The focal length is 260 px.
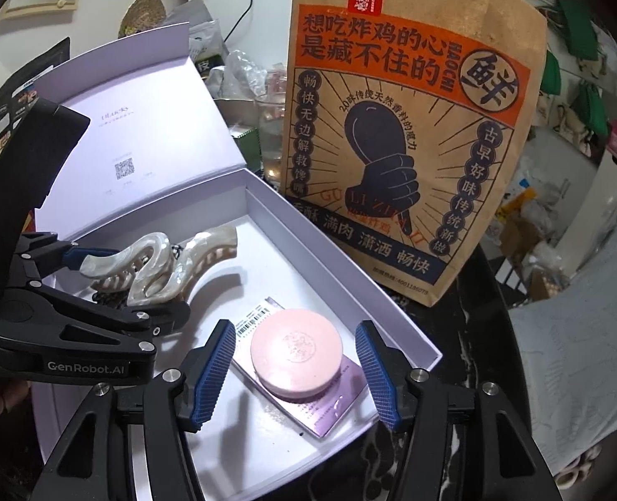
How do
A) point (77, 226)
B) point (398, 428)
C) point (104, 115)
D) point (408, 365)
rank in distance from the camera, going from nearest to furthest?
point (398, 428), point (408, 365), point (77, 226), point (104, 115)

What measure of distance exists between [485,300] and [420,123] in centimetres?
18.1

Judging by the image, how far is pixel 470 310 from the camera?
7.66 inches

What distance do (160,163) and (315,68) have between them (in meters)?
0.159

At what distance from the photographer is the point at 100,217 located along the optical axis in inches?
6.53

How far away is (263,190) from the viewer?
213mm

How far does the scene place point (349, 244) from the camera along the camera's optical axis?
0.657 feet

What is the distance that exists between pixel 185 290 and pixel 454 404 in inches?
6.28

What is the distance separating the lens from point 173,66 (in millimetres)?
236

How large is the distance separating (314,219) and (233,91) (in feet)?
0.836

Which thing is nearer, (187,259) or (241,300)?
(187,259)

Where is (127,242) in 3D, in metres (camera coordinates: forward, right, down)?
(0.191, -0.164, -0.008)

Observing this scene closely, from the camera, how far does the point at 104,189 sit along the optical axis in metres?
0.172

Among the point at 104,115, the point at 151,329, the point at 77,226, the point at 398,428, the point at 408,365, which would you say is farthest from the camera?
the point at 104,115

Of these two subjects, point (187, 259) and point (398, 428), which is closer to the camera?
point (398, 428)

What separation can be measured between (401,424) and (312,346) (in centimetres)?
7.3

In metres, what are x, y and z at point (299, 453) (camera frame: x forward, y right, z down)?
(0.115, -0.004, 0.119)

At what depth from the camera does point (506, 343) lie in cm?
16.9

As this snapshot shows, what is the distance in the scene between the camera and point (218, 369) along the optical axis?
0.288 ft

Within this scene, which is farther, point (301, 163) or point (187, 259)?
point (301, 163)

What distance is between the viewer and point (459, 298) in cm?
20.4

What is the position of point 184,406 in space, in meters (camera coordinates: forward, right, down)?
(0.061, -0.038, 0.048)

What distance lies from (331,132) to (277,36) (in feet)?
2.626
